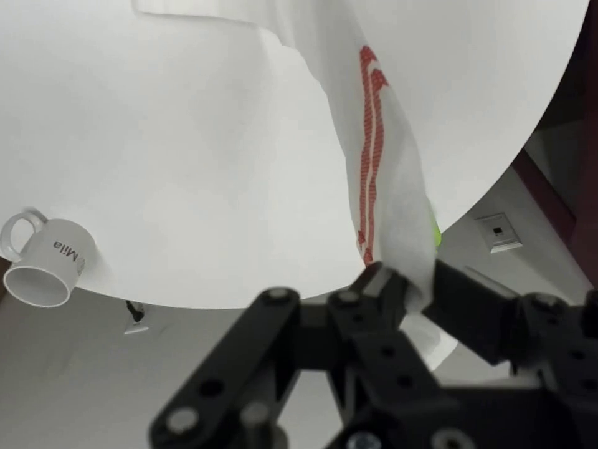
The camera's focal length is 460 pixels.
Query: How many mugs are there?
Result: One mug
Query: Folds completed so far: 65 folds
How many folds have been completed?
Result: 65 folds have been completed so far.
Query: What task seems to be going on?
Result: The gripper seems to be picking up or moving a cloth on a table.
Query: Check the photo: how much farther is the spot at pixel [489, 272] than the spot at pixel [467, 130]? Tell me briefly.
Result: About 0.370 meters.
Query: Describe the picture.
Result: A black gripper holds a white cloth with red stripes over a white table, with a white mug near the table's edge.
Query: Going by depth from the camera, is the spot at pixel [77, 206] the nearer one relative to the towel at [405, 194]? (Y/N)
Result: N
